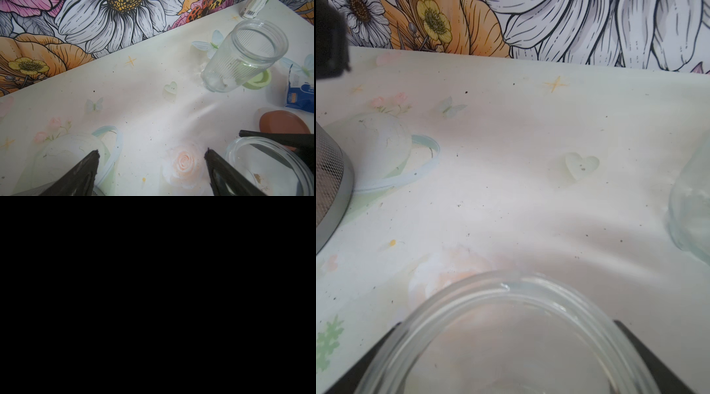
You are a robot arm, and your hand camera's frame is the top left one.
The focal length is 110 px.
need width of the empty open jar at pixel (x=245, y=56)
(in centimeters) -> 7.9
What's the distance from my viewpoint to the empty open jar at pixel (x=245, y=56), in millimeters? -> 162
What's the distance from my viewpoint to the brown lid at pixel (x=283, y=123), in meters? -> 0.234
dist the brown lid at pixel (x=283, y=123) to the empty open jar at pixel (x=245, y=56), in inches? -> 7.6
